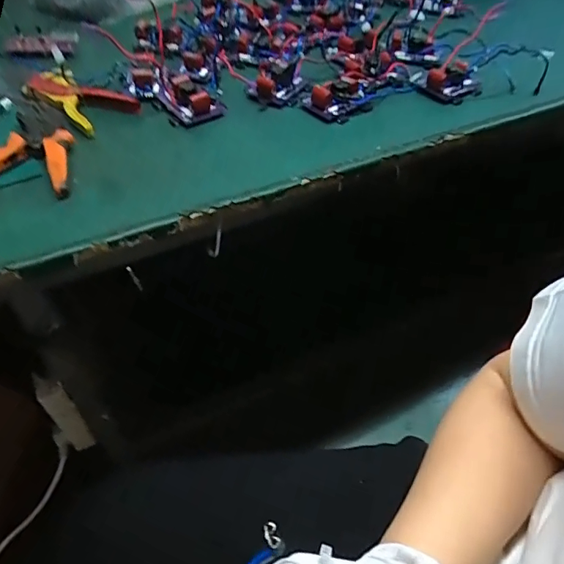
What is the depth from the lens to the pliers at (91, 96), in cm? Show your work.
Edges: (27, 81), (136, 113)
Real size parallel to the image plane ≈ 16.2 cm
Size in pixels = √((136 - 27)² + (113 - 81)²) = 114 px
Focal length ≈ 460 px
Depth = focal length · real size / size in pixels = 460 · 16.2 / 114 = 65.4 cm
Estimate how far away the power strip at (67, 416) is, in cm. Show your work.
Edges: (35, 374), (86, 449)
Real size parallel to the image plane ≈ 13.4 cm
Size in pixels = √((86 - 35)² + (449 - 374)²) = 91 px
Depth = focal length · real size / size in pixels = 460 · 13.4 / 91 = 67.7 cm
